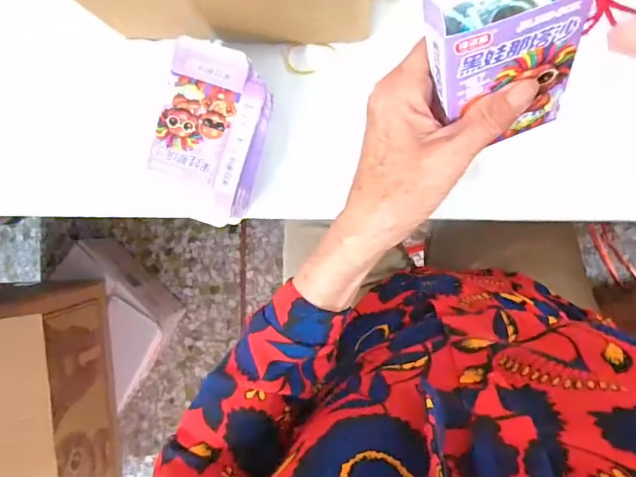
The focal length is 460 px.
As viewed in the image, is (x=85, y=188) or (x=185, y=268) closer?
(x=85, y=188)

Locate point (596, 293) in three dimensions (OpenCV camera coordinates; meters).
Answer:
(0.621, 0.122, 1.025)

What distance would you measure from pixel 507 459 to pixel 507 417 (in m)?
0.029

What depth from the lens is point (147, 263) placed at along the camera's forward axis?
113.6 cm

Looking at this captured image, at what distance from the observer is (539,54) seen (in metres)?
0.222

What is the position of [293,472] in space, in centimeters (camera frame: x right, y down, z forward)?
(-1.2, 11.8, 23.3)

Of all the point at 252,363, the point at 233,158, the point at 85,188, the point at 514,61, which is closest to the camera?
the point at 514,61

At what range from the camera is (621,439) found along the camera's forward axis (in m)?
0.229

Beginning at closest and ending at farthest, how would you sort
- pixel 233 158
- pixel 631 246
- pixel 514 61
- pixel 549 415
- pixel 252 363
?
pixel 514 61 < pixel 549 415 < pixel 252 363 < pixel 233 158 < pixel 631 246

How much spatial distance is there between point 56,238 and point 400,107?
1.170 meters

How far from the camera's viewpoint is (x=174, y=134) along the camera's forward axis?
40.8cm

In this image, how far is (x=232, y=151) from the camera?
40.7 cm

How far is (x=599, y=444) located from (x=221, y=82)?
0.372 m

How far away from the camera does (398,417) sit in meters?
0.261

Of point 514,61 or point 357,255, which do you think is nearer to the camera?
point 514,61

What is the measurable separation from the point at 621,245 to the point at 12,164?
3.773 ft

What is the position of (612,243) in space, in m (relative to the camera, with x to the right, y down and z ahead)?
(0.648, 0.011, 1.016)

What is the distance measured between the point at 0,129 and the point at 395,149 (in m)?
0.559

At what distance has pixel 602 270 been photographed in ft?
3.338

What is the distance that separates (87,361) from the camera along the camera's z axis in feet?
2.954

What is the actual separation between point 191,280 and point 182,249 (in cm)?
7.7

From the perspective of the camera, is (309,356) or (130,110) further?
(130,110)

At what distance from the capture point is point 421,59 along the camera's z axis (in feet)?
0.768
